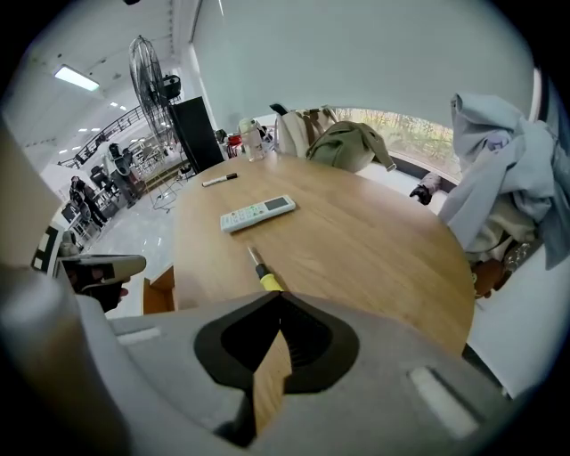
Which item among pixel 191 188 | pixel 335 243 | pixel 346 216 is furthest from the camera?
pixel 191 188

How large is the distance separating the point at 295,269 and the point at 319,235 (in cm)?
7.2

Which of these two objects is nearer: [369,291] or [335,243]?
[369,291]

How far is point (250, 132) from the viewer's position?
483 mm

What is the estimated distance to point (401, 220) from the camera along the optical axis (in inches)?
8.19

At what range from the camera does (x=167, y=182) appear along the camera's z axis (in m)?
2.397

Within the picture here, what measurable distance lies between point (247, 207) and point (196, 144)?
63.02 inches

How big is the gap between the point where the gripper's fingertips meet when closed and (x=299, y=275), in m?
0.080

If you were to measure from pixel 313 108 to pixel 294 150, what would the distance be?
307 mm

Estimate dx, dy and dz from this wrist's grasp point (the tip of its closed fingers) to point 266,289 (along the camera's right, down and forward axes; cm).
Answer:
(-1.2, 2.7, 5.0)

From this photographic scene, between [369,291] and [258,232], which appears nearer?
[369,291]

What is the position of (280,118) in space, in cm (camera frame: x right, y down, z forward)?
(-0.5, -43.4, 46.4)

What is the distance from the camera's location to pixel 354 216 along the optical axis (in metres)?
0.236

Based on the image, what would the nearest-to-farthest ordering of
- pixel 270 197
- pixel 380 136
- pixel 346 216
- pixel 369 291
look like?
pixel 369 291 → pixel 346 216 → pixel 270 197 → pixel 380 136

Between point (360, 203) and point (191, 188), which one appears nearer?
point (360, 203)

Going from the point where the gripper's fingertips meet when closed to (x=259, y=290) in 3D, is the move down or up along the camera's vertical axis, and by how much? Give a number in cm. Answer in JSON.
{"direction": "down", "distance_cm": 3.7}

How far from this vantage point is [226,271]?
20.0 centimetres

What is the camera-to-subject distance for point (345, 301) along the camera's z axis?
142 mm

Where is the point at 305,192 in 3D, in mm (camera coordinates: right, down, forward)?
(55, -77, 318)

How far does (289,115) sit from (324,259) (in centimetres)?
52.0

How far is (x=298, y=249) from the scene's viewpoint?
208 mm

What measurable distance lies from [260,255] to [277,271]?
41 mm

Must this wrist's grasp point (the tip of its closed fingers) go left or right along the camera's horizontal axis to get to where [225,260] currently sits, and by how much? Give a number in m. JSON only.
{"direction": "left", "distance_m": 0.089}

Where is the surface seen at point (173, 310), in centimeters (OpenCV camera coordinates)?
(-28.7, 22.7, 25.9)

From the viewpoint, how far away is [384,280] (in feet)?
0.481

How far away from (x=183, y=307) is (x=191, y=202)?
1.144ft

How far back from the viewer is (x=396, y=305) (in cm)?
12.1
